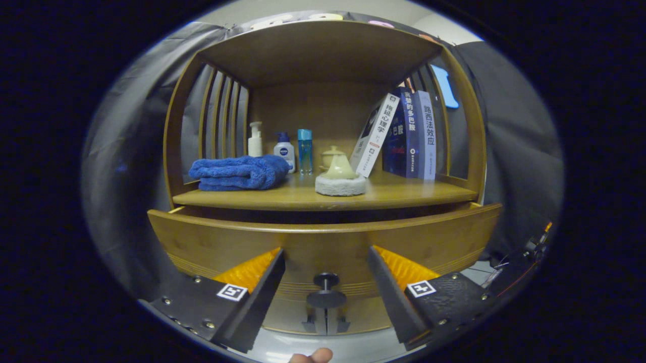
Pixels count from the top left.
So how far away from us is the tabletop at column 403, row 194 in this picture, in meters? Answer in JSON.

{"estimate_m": 0.223}

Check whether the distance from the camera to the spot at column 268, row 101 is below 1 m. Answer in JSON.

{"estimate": true}

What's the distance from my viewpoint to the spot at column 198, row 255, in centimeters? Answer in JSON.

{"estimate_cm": 15.3}

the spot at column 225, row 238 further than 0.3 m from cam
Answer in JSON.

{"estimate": false}

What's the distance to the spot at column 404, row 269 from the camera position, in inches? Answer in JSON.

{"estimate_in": 3.8}

